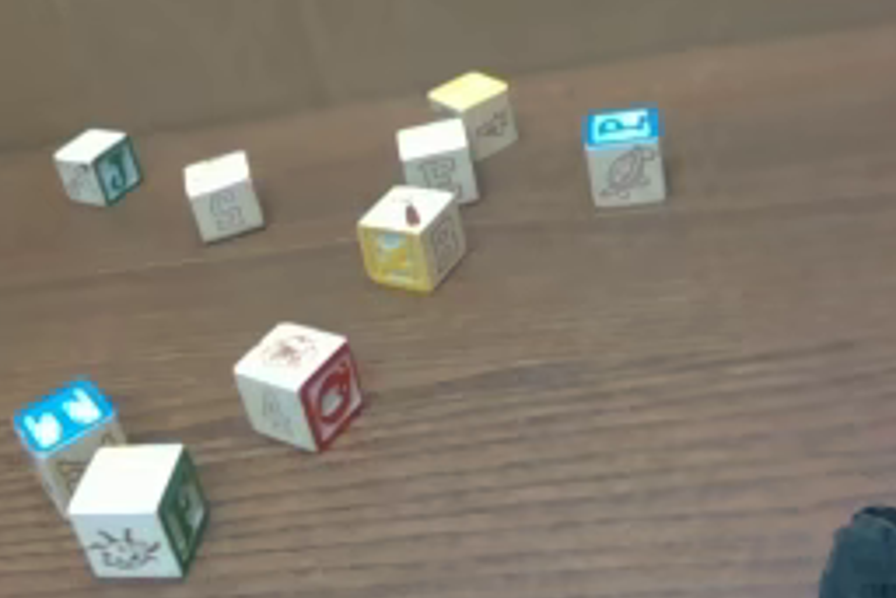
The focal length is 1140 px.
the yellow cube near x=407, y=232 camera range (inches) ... 18
